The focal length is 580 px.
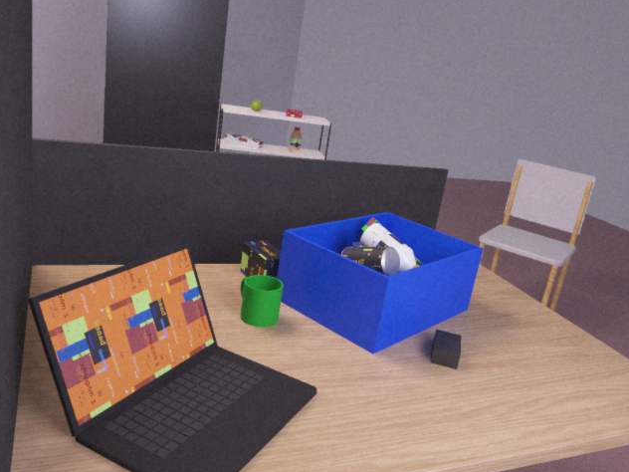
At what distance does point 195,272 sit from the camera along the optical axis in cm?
109.8

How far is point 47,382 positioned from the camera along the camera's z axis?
3.132ft

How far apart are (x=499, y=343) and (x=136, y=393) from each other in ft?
2.65

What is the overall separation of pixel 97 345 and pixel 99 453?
0.513 ft

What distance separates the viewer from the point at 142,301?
976 millimetres

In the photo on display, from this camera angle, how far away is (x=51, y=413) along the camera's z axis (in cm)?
88.5

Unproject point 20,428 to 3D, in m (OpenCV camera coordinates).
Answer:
(-0.419, 0.275, 0.846)

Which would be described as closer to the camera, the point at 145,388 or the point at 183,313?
the point at 145,388

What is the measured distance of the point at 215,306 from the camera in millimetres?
1297

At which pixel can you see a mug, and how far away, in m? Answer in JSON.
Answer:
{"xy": [261, 302], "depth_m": 1.215}

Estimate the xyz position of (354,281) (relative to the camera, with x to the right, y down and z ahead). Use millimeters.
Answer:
(83, 94, 1201)

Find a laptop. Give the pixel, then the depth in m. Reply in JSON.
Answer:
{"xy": [158, 372], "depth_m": 0.980}

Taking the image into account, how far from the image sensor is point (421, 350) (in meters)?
1.24

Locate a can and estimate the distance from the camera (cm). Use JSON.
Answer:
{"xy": [375, 258], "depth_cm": 122.4}

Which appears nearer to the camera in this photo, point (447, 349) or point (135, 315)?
point (135, 315)

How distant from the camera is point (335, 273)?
123.4 cm

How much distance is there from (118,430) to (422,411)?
0.51m

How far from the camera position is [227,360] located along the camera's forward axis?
3.503 feet

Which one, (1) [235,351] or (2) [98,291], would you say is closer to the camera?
(2) [98,291]

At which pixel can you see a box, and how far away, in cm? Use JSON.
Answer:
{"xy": [260, 259], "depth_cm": 140.3}

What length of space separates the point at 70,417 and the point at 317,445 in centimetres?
36.1
